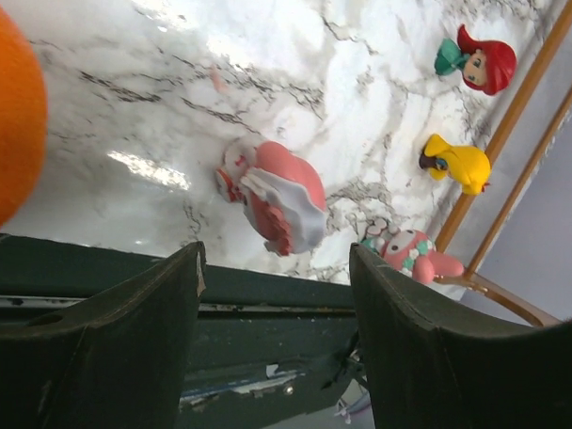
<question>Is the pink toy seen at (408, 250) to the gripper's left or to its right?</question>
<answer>right</answer>
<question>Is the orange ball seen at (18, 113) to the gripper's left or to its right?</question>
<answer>left</answer>
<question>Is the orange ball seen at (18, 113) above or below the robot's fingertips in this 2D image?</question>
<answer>Above.</answer>
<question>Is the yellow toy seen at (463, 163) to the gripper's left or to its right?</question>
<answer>right</answer>
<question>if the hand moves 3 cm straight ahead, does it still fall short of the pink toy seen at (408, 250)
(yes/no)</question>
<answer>Yes.</answer>
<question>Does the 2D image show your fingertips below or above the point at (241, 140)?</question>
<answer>Below.</answer>
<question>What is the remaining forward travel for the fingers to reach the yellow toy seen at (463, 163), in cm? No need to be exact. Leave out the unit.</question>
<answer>14</answer>
